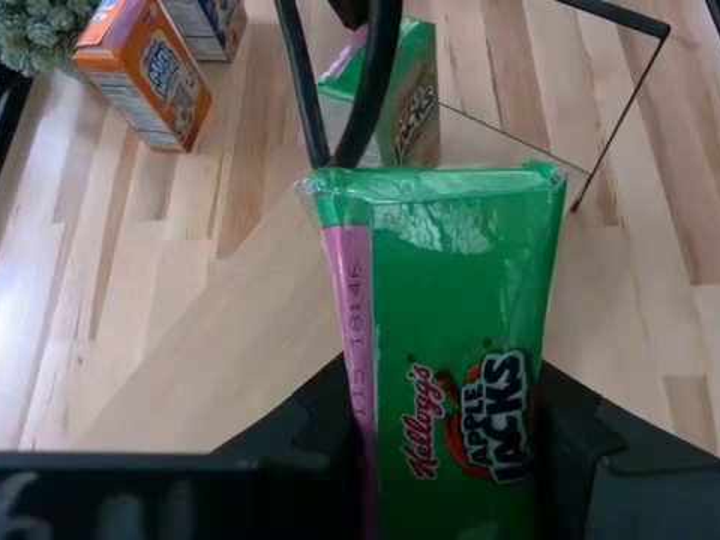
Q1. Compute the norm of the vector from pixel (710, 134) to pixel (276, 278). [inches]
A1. 15.9

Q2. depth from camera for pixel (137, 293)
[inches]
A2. 17.2

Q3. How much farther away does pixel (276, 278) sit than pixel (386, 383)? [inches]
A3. 11.8

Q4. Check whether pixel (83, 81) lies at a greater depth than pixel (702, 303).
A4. Yes.

